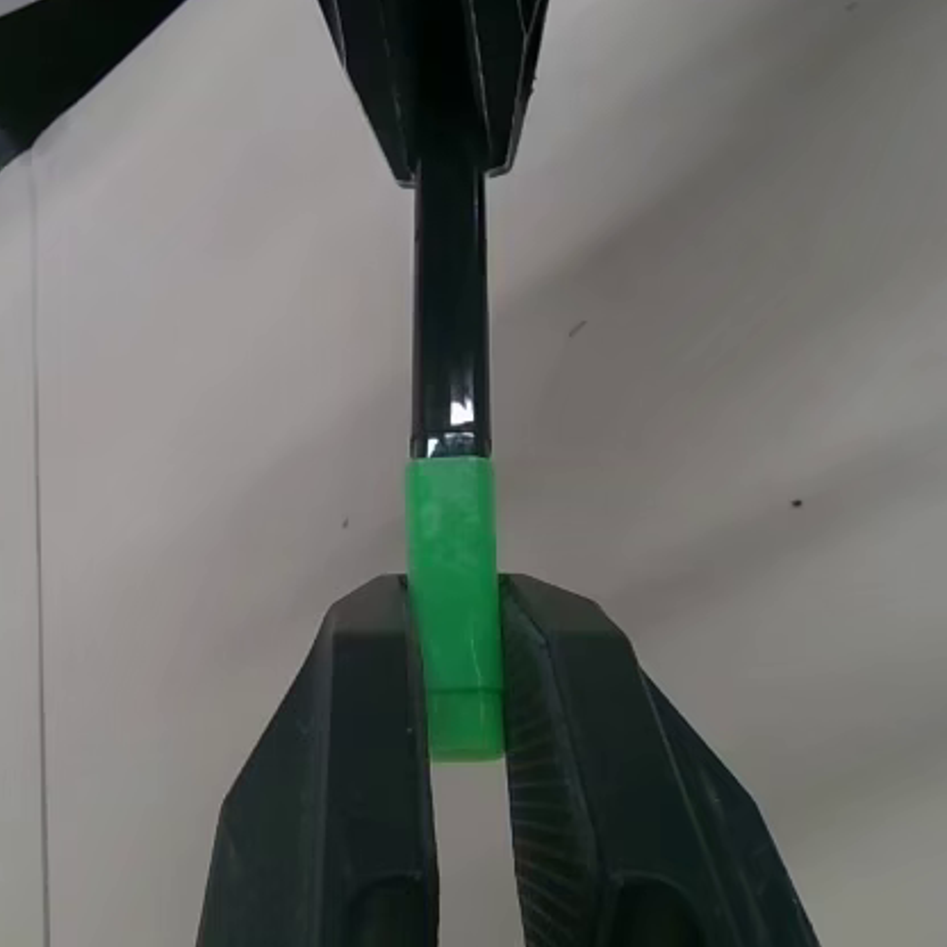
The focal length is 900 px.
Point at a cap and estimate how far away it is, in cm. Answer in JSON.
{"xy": [456, 583], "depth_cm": 9.4}
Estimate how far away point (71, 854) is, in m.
0.252
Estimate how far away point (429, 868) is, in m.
0.060
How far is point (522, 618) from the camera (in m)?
0.086
